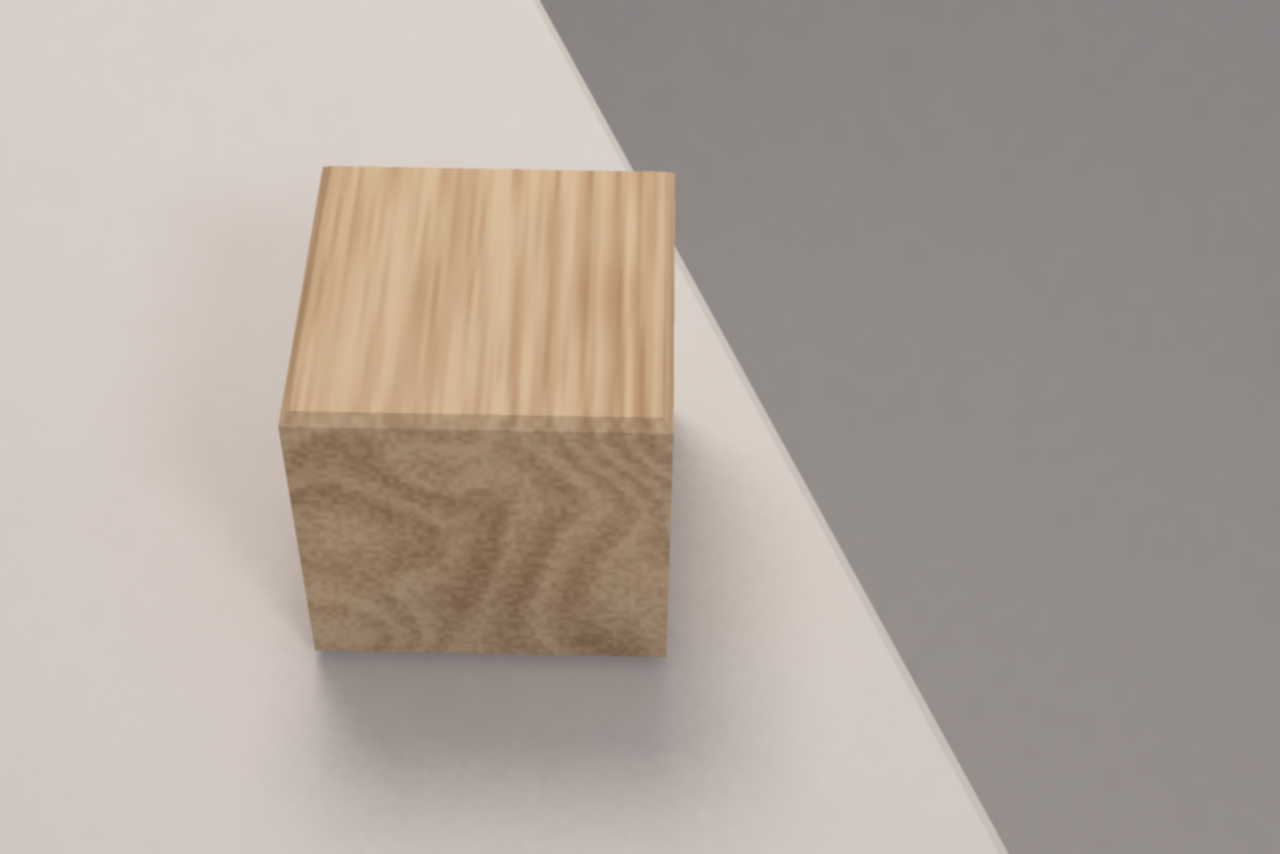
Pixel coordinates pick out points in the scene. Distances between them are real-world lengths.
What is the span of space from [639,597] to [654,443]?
1.22 inches

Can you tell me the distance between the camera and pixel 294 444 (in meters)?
0.271

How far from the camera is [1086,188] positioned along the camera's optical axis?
70.26 inches

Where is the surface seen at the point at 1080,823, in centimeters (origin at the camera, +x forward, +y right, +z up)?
(137.6, 27.7, -25.0)

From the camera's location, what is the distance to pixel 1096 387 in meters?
1.633

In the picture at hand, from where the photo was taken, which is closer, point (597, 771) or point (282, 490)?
point (597, 771)

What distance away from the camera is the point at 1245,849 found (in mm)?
1365

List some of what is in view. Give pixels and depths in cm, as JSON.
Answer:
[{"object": "block", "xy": [485, 411], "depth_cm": 26.9}]

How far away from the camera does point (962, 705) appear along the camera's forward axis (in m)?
1.436

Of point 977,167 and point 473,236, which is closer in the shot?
point 473,236

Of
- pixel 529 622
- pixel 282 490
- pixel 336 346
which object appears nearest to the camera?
pixel 336 346

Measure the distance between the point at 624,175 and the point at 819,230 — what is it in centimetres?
146.0

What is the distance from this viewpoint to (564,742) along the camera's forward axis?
11.60 inches

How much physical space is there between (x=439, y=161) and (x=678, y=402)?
69mm

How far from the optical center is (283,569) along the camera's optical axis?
1.031 ft

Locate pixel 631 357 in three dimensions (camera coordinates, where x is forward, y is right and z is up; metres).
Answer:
(0.276, -0.001, 0.009)

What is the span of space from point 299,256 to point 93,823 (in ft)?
0.359

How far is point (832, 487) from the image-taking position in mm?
1563
